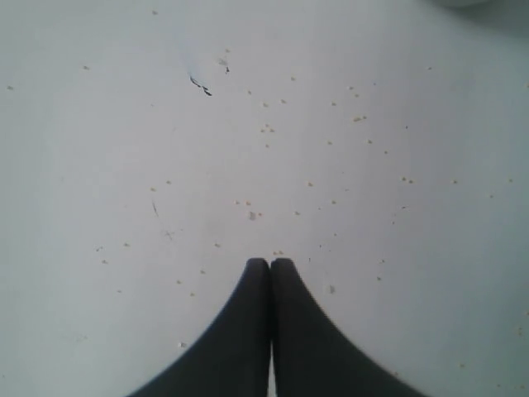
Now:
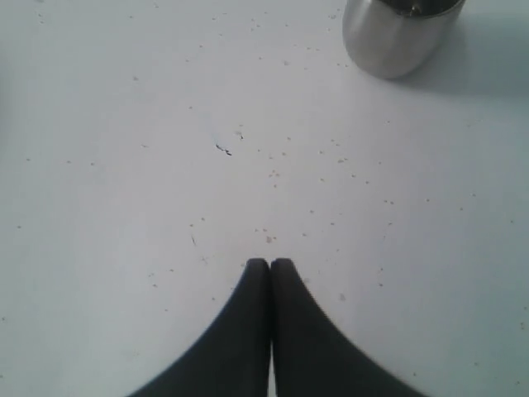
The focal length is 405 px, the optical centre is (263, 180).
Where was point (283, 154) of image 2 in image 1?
[283, 101]
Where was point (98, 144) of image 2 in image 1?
[17, 57]
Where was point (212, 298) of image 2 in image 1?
[177, 283]
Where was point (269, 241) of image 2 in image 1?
[252, 218]
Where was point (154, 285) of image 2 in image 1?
[104, 263]
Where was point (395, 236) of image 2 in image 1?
[405, 223]
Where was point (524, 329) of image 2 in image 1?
[520, 335]
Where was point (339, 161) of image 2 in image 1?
[354, 119]
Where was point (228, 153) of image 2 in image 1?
[207, 92]
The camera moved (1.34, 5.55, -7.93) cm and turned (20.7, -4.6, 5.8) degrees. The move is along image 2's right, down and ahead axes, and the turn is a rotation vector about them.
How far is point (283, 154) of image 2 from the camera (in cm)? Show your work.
Match in image 1: (283, 101)
Lens distortion: small
Corrected for the turn = (283, 101) rotated by (-20.7, 4.6, -5.8) degrees = (315, 245)
Parallax in y = 245 - 154 = 91 px
Pixels from centre = 245 - 180 = 65 px
Depth = (focal length * move down - pixels from centre * move ahead) / parallax = (405 * 5.55 - 65 * (-7.93)) / 91 = (2247.75 - (-515.45)) / 91 = 2763.2 / 91 = 30.4 cm
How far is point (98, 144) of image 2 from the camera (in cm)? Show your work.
Match in image 1: (17, 57)
Lens distortion: small
Corrected for the turn = (17, 57) rotated by (-20.7, 4.6, -5.8) degrees = (63, 231)
Parallax in y = 231 - 144 = 87 px
Pixels from centre = 231 - 180 = 51 px
Depth = (focal length * move down - pixels from centre * move ahead) / parallax = (405 * 5.55 - 51 * (-7.93)) / 87 = (2247.75 - (-404.43)) / 87 = 2652.18 / 87 = 30.5 cm
